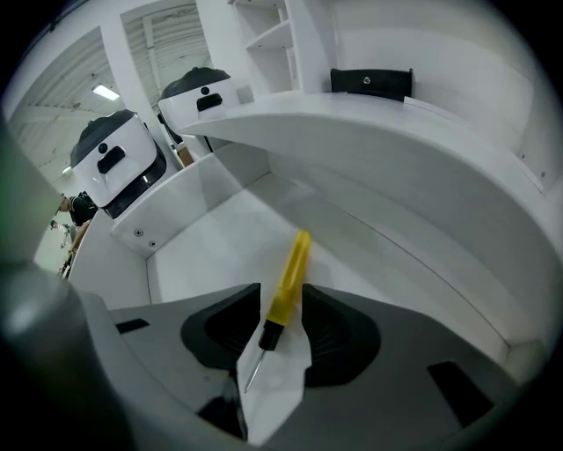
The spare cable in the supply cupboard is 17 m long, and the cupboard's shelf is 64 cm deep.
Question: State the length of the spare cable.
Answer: The spare cable is 17 m long.

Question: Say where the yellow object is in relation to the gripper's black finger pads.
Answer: Between them

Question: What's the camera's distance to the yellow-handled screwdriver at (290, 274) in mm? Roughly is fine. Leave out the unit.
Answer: 110

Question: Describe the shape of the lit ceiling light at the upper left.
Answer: The ceiling light is a narrow, elongated strip.

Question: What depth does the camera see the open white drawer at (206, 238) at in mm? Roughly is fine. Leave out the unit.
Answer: 168

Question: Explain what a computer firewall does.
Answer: A firewall monitors network traffic and blocks connections that break its security rules.

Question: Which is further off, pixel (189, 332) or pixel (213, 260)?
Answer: pixel (213, 260)

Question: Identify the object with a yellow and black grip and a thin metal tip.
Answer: It is a screwdriver.

